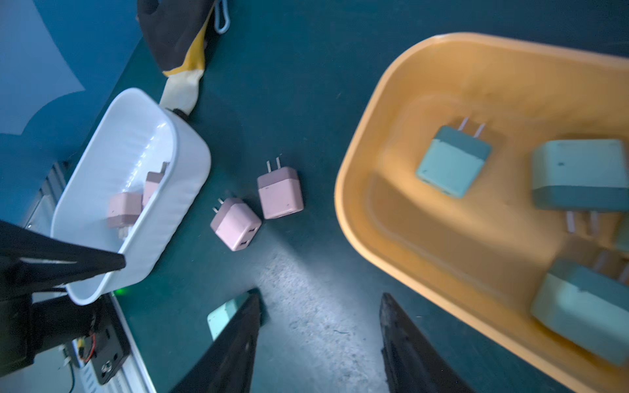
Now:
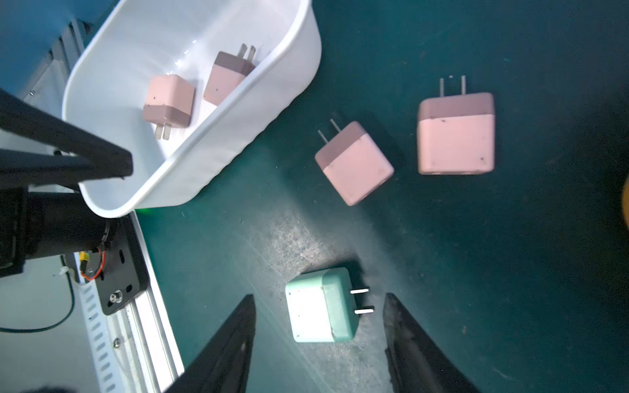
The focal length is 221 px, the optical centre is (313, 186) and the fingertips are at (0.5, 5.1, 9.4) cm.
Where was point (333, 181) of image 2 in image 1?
[222, 237]
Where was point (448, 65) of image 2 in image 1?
[275, 150]
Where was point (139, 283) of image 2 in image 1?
[123, 350]
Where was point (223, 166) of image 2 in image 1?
[165, 245]
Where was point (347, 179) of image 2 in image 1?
[229, 234]
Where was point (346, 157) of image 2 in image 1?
[226, 221]
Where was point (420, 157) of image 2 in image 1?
[263, 211]
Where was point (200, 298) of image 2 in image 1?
[166, 346]
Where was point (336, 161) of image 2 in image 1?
[221, 224]
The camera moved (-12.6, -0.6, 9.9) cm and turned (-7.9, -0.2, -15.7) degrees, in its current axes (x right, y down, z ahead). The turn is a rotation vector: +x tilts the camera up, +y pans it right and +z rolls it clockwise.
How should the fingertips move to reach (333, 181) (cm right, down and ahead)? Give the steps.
In image 1: (222, 237)
Lens distortion: small
With the camera's turn undone = (222, 237) rotated by (7.9, 0.2, 15.7) degrees = (218, 180)
Disparity in x = 218 - 333 = -115 px
Pixels from centre = 218 - 313 = -95 px
Depth = (focal length · move right - pixels from centre · move ahead) / disparity = (221 · (-12.6) - (-95) · 9.9) / (-115) = (-2784.6 - (-940.5)) / (-115) = -1844.1 / (-115) = 16.0 cm
Right of the camera = (x - centre x) · depth / focal length = (333 - 313) · 16.0 / 221 = 1.4 cm
Down from the camera = (y - centre y) · depth / focal length = (181 - 186) · 16.0 / 221 = -0.4 cm
Offset = (right, down, depth) - fingertips = (1.4, -0.4, 16.0) - (0.5, 5.1, 9.4) = (0.9, -5.5, 6.6) cm
Between the fingers? no
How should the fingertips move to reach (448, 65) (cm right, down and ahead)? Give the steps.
In image 1: (275, 150)
Lens distortion: small
With the camera's turn undone = (275, 150) rotated by (7.9, 0.2, 15.7) degrees = (290, 109)
Disparity in x = 290 - 448 = -158 px
Pixels from centre = 290 - 313 = -23 px
Depth = (focal length · move right - pixels from centre · move ahead) / disparity = (221 · (-12.6) - (-23) · 9.9) / (-158) = (-2784.6 - (-227.7)) / (-158) = -2556.9 / (-158) = 16.2 cm
Right of the camera ≈ 10.0 cm
Down from the camera ≈ -8.4 cm
Offset = (right, down, depth) - fingertips = (10.0, -8.4, 16.2) - (0.5, 5.1, 9.4) = (9.5, -13.5, 6.8) cm
Between the fingers? no
